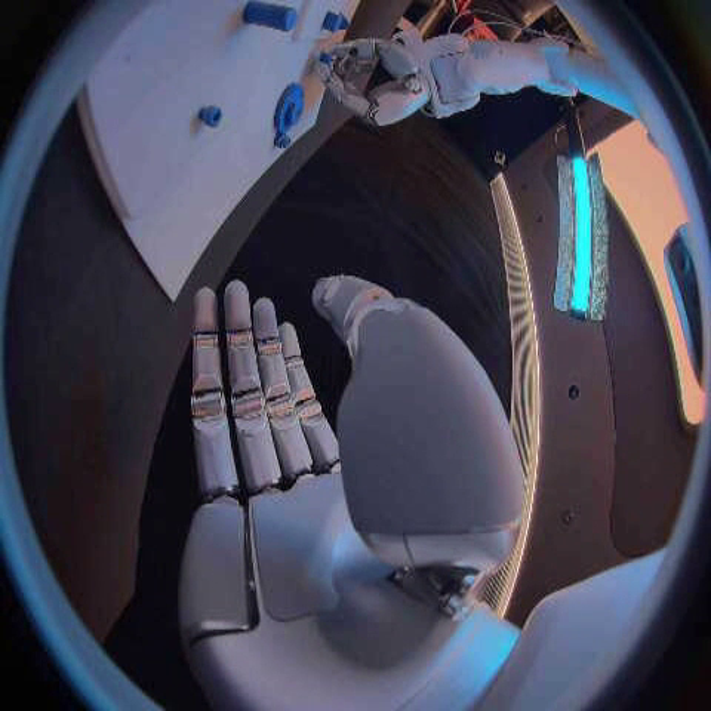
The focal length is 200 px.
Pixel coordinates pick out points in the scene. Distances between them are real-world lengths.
The estimated distance from the spot at pixel (251, 168) to the spot at pixel (265, 162) is 1.6 inches.
The spot at pixel (265, 162) sits 9.1 inches from the camera.
The range from the camera to the spot at pixel (251, 168) is 8.1 inches.
